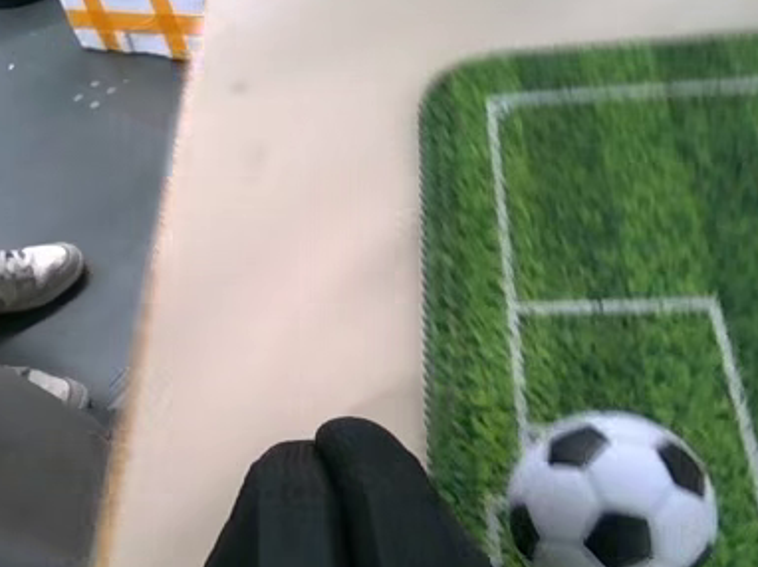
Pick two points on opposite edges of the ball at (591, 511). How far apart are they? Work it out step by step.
Physical size ≈ 2.3 cm
Endpoints: (508, 511), (717, 511)
Apparent size = 717 − 508 = 209 px
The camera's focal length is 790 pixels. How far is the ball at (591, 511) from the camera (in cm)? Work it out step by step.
Depth = focal length × physical size / apparent size = 790 × 2.3 / 209 = 8.7 cm
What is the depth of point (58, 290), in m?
0.931
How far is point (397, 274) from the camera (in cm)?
13.1
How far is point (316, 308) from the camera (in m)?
0.130
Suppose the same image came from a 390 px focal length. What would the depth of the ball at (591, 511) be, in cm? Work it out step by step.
Depth = focal length × physical size / apparent size = 390 × 2.3 / 209 = 4.3 cm
